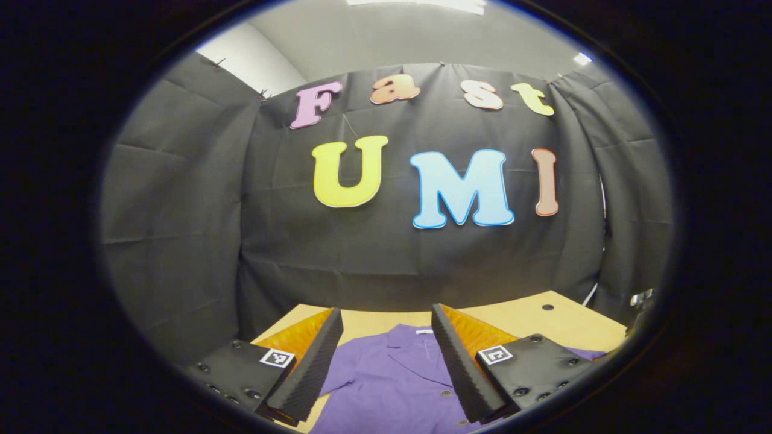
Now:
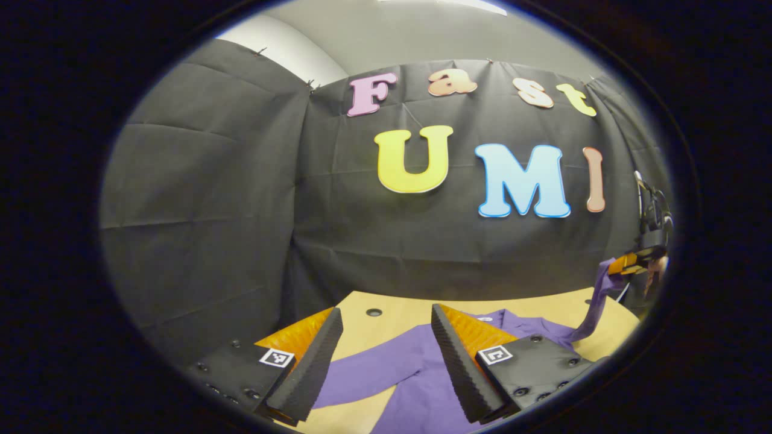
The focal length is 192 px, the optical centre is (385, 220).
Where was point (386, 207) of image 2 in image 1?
[324, 221]
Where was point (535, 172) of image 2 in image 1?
[474, 179]
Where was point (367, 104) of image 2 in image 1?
[309, 116]
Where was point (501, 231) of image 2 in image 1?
[438, 242]
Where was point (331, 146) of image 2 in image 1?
[273, 160]
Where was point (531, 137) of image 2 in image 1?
[473, 142]
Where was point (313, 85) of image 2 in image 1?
[265, 96]
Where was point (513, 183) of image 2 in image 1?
[449, 192]
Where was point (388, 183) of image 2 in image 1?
[323, 198]
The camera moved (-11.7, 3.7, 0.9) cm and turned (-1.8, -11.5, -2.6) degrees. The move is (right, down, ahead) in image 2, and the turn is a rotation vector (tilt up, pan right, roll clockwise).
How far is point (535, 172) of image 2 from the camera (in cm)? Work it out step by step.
In image 1: (474, 179)
Lens distortion: too large to triangulate
Estimated depth: about 57.5 cm
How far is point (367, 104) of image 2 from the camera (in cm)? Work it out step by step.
In image 1: (309, 116)
Lens distortion: too large to triangulate
Estimated depth: about 96.0 cm
